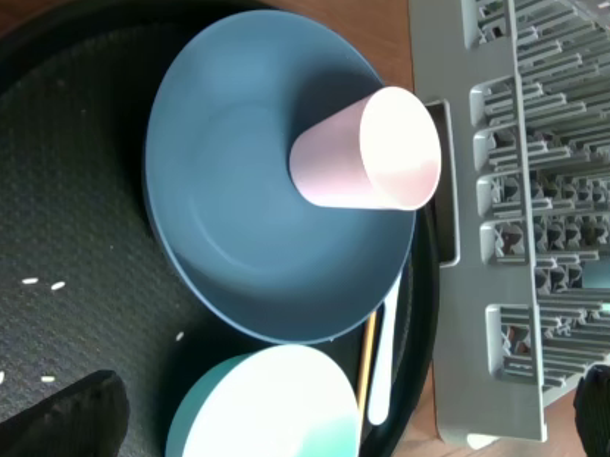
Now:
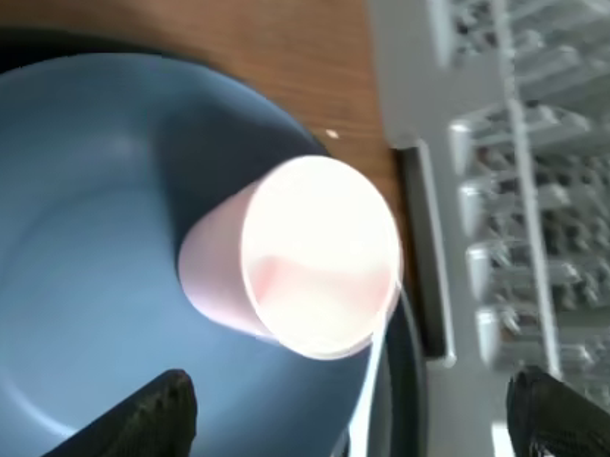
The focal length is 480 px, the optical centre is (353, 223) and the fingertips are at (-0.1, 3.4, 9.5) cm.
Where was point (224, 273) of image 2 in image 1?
[340, 155]
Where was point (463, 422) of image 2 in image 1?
[463, 309]
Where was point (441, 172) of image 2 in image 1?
[460, 124]
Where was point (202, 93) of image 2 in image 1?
[321, 44]
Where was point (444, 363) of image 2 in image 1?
[452, 264]
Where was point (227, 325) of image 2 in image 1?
[317, 204]
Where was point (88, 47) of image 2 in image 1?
[256, 5]
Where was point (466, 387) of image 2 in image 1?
[467, 280]
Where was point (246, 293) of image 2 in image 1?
[362, 163]
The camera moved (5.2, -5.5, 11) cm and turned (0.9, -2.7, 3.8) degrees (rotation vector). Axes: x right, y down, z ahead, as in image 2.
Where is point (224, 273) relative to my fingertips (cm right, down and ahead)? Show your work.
Same point in image 1: (340, 155)
Lens distortion: small
Without the rotation = (340, 155) rotated by (-0.9, 2.7, -3.8) degrees = (358, 163)
Parallax in x = 358 - 224 = 134 px
Pixels from centre = 358 - 353 = 5 px
Depth = (focal length * move right - pixels from centre * move ahead) / parallax = (480 * 5.2 - 5 * 11) / 134 = (2496 - 55) / 134 = 2441 / 134 = 18.2 cm
Right of the camera = (x - centre x) * depth / focal length = (224 - 353) * 18.2 / 480 = -4.9 cm
Down from the camera = (y - centre y) * depth / focal length = (273 - 223) * 18.2 / 480 = 1.9 cm
From the fingertips = (right, down, depth) - fingertips = (-4.9, 1.9, 18.2) - (-0.1, 3.4, 9.5) = (-4.8, -1.5, 8.7) cm
Would closing now pinch that exact spot? no
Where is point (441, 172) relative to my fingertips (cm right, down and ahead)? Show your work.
Same point in image 1: (460, 124)
Lens distortion: small
Without the rotation = (460, 124) rotated by (-0.9, 2.7, -3.8) degrees = (477, 123)
Parallax in y = 123 - 172 = -49 px
Pixels from centre = 123 - 223 = -100 px
Depth = (focal length * move down - pixels from centre * move ahead) / parallax = (480 * (-5.5) - (-100) * 11) / (-49) = (-2640 - (-1100)) / (-49) = -1540 / (-49) = 31.4 cm
Right of the camera = (x - centre x) * depth / focal length = (441 - 353) * 31.4 / 480 = 5.8 cm
Down from the camera = (y - centre y) * depth / focal length = (172 - 223) * 31.4 / 480 = -3.3 cm
From the fingertips = (right, down, depth) - fingertips = (5.8, -3.3, 31.4) - (-0.1, 3.4, 9.5) = (5.9, -6.7, 21.9) cm
Would closing now pinch that exact spot? no
